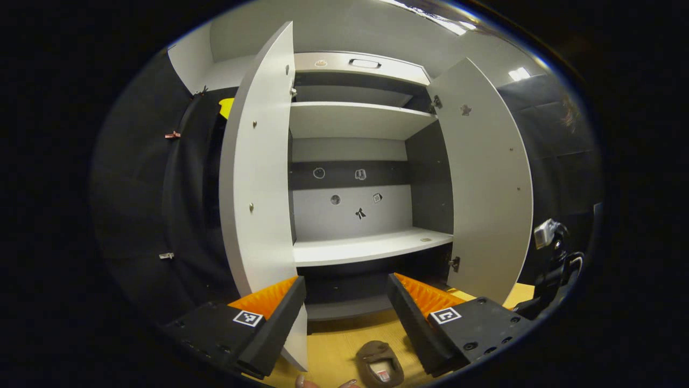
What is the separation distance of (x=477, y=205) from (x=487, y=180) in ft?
0.267

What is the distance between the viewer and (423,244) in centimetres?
41.5

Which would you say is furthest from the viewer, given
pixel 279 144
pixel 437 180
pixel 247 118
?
pixel 437 180

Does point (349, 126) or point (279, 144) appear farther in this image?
point (349, 126)

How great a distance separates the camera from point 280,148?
1.008ft

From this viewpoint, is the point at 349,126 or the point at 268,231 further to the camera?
the point at 349,126

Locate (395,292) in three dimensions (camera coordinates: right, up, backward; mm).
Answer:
(42, -88, -115)

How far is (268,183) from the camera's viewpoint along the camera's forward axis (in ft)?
0.729

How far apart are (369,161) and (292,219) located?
390 millimetres

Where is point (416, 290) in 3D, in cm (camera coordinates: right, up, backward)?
(5.5, -8.1, -10.4)

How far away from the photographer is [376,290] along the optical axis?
483 millimetres

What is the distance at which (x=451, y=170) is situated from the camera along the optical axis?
1.472 ft

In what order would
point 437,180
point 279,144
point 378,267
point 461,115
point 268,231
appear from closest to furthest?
point 268,231
point 279,144
point 461,115
point 437,180
point 378,267

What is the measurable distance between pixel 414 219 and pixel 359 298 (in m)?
0.422

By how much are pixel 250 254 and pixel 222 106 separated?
3.873 feet

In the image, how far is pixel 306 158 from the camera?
25.25 inches

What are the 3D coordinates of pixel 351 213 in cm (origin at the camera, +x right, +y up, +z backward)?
(2.8, -7.2, -65.9)

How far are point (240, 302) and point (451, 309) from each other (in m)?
0.135

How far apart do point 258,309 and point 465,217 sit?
511 mm

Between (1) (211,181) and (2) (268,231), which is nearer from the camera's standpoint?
(2) (268,231)

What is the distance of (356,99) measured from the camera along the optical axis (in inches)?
24.90

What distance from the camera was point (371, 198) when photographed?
0.671 meters

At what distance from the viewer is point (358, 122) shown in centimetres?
53.6
